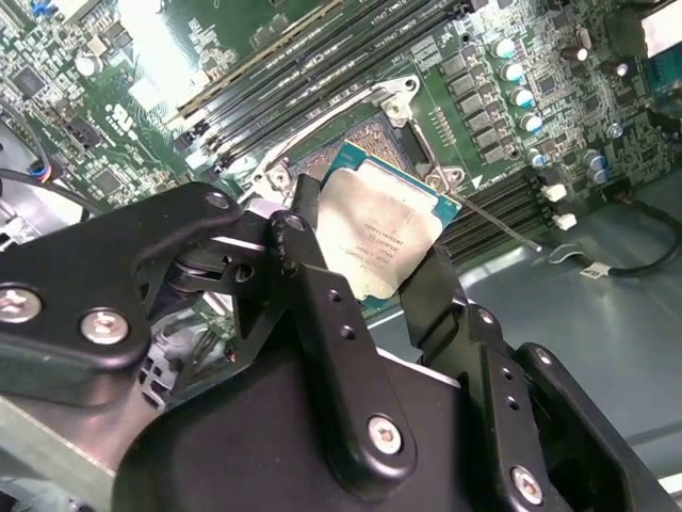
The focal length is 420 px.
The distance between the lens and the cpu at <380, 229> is 14.3 centimetres.
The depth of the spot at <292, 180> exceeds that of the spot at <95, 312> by 17.2 centimetres.
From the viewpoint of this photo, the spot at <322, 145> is 22.5 centimetres away.
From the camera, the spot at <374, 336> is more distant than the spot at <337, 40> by 7.7 centimetres.
